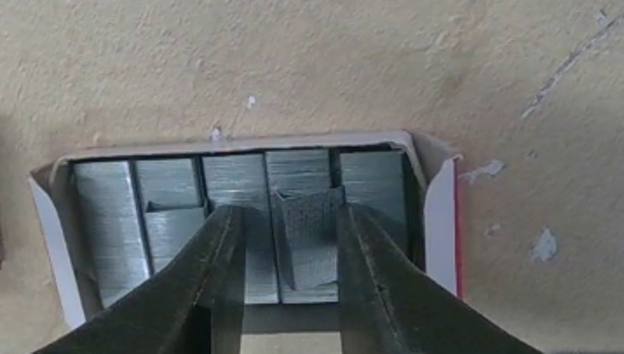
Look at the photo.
How much distance separates the camera from point (297, 107)?
(1) 6.0 inches
(2) 10.5 inches
1
What is the distance between point (229, 239) and point (49, 161), measured point to point?
(1) 1.1 inches
(2) 0.6 inches
(3) 2.2 inches
(4) 4.5 inches
3
Range to point (377, 63)?
(1) 12.6 inches
(2) 27.5 inches
(3) 2.6 inches
(4) 5.8 inches
4
Report the depth value at point (187, 63).
(1) 3.1 inches
(2) 5.9 inches
2
In three-dimensional space, how far apart are point (509, 208) and point (187, 63)?
(1) 9.6 inches
(2) 2.8 inches
(3) 5.2 inches
2
How far is point (337, 177) from point (377, 63), in inches?
0.9 inches
